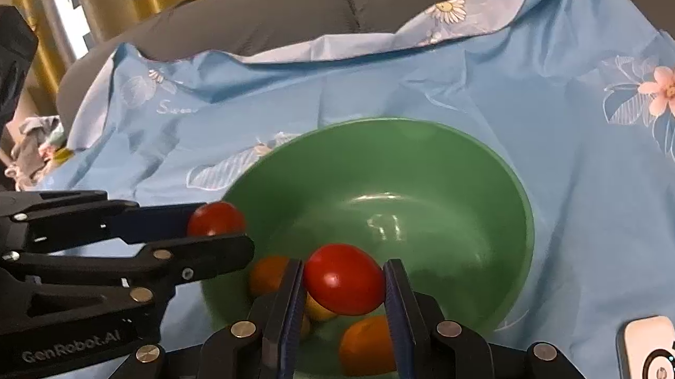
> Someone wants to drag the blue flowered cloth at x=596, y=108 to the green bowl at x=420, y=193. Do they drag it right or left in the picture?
left
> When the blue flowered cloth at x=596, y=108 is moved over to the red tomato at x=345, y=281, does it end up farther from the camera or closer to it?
closer
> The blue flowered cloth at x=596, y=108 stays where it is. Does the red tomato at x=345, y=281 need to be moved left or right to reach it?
right
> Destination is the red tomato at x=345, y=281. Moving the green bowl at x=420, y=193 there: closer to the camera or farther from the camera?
closer
